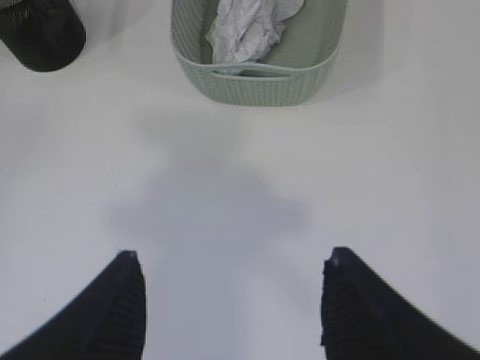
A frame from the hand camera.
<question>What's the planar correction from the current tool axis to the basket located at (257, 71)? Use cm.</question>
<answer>3.1 centimeters to the right, then 3.6 centimeters down.</answer>
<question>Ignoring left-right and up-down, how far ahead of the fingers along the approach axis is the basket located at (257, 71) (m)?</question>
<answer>0.335 meters.</answer>
